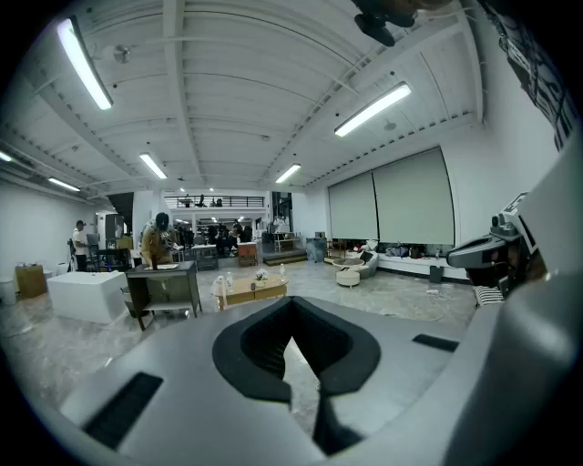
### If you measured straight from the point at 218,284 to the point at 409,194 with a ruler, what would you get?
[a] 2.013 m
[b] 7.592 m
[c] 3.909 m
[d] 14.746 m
c

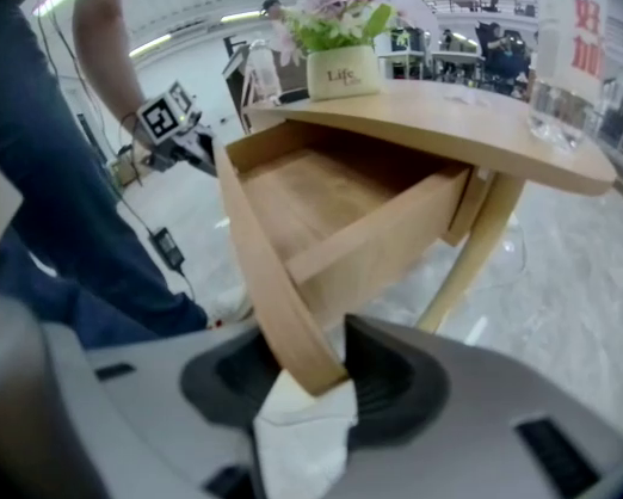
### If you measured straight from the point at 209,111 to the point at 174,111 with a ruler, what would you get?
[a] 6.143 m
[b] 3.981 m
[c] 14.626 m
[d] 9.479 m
a

